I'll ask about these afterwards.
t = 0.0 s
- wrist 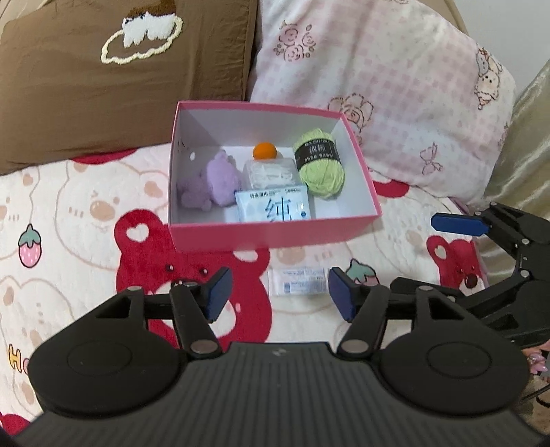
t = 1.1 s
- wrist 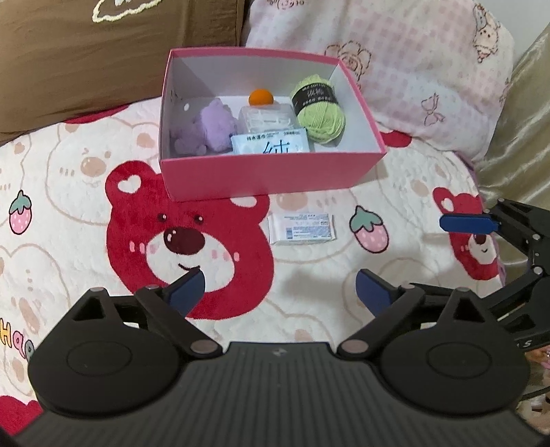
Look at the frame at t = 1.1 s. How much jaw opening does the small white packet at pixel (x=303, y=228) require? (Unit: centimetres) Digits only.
4.2
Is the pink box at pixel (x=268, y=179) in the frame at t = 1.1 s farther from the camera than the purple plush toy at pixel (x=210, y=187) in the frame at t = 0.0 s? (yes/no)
no
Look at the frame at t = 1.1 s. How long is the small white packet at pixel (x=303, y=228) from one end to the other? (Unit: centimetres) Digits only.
9.0
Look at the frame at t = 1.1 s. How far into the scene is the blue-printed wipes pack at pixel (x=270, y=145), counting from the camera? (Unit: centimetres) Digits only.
36.3
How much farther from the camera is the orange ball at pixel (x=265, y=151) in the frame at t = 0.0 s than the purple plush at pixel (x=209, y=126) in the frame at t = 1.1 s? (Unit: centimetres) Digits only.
8.2
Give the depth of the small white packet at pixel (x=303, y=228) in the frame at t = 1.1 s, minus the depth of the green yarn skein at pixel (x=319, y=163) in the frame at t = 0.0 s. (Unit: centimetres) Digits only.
-6.2
